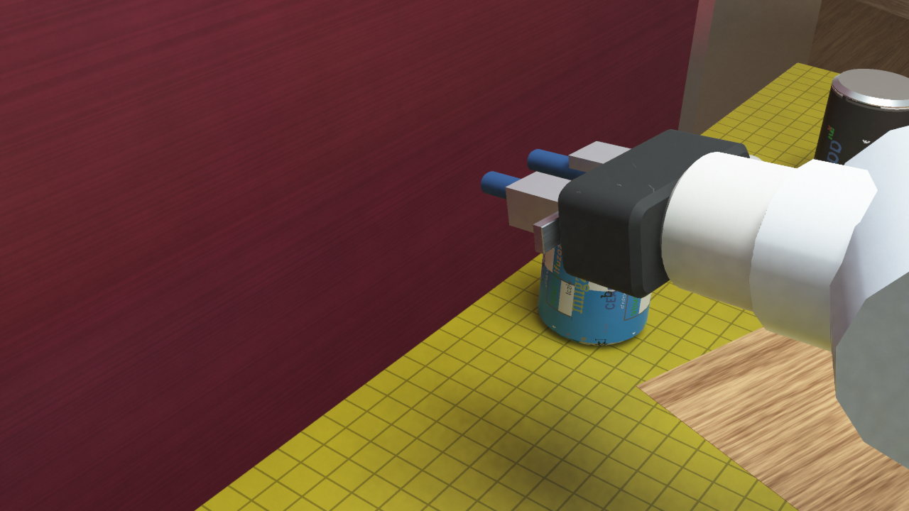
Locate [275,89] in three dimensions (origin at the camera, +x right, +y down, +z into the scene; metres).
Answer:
(-0.122, -0.113, 0.726)

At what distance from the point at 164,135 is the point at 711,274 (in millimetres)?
361

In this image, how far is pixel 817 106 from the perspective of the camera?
1107 mm

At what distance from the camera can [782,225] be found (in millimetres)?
429

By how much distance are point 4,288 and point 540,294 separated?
347 millimetres

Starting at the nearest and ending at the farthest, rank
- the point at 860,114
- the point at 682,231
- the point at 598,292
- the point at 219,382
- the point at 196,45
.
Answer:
the point at 682,231 → the point at 196,45 → the point at 598,292 → the point at 219,382 → the point at 860,114

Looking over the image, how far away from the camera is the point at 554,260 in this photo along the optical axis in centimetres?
71.5

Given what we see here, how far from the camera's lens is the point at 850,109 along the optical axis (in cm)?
86.0

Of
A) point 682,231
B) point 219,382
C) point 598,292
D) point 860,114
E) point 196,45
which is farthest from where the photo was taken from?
point 860,114

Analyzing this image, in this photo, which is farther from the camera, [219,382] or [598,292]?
[219,382]

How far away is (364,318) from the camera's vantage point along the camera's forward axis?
3.001 feet

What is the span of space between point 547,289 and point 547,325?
1.08 inches

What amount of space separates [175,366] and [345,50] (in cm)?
25.5

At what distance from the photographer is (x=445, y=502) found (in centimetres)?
60.3

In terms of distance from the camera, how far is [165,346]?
72.5cm

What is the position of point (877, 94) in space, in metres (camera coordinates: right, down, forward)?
(0.339, -0.129, 0.853)

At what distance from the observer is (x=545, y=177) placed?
538 millimetres

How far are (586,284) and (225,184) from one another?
0.251 metres

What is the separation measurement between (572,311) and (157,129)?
29.4 cm

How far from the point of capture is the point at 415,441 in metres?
0.646

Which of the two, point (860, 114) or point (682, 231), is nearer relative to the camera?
point (682, 231)

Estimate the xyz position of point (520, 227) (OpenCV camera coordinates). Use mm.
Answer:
(33, -14, 537)

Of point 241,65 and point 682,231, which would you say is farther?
point 241,65
